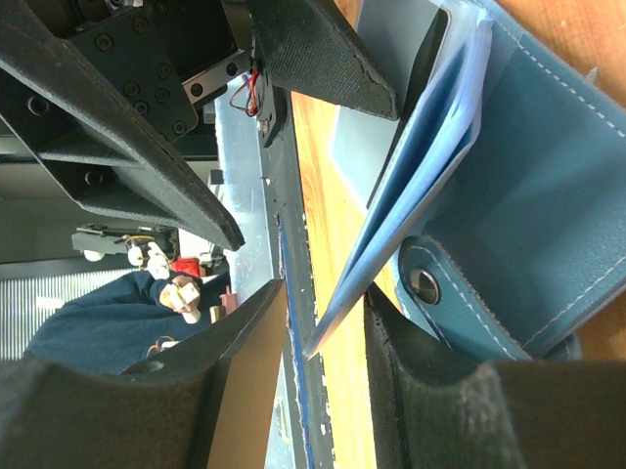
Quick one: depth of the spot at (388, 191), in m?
~0.114 m
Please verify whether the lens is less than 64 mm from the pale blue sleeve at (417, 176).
nope
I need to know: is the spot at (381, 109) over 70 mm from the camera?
yep
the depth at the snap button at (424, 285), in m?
~0.103 m
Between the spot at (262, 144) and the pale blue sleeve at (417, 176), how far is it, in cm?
~30.9 cm
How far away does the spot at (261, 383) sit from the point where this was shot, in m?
~0.104 m
